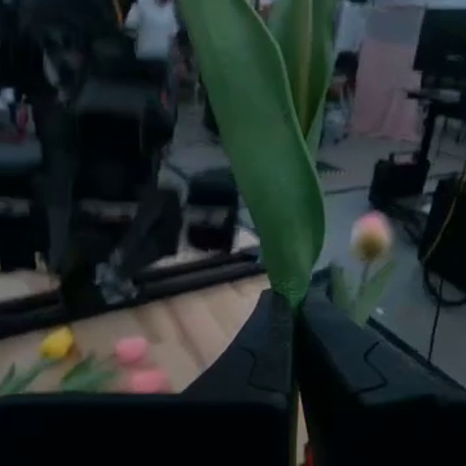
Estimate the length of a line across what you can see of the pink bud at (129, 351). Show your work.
Real size ≈ 4.5 cm
Opposite edges: (114, 351), (148, 351)
Size in pixels = 148 - 114 = 34 px
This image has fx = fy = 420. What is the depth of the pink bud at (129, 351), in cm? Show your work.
Distance = focal length · real size / size in pixels = 420 · 4.5 / 34 = 55.6 cm
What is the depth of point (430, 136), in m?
3.181
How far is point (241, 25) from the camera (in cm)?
10.1
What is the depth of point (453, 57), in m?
2.627
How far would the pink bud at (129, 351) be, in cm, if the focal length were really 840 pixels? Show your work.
Distance = focal length · real size / size in pixels = 840 · 4.5 / 34 = 111.2 cm
